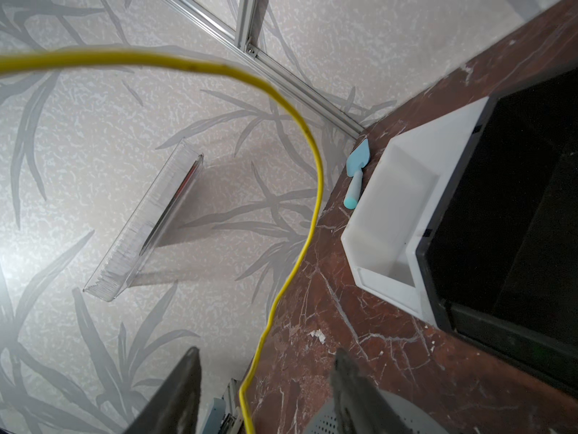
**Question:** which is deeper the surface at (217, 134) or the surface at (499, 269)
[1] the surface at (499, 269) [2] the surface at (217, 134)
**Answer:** 2

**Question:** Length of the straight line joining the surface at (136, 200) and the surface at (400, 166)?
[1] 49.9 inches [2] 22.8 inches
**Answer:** 2

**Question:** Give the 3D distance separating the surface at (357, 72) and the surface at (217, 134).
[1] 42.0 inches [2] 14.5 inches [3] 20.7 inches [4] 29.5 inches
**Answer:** 2

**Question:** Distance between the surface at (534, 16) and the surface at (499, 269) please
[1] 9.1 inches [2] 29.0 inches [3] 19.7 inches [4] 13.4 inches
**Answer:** 4

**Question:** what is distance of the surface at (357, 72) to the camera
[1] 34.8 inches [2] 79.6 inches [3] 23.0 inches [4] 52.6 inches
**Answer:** 3

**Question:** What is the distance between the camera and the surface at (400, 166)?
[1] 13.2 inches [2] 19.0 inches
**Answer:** 1

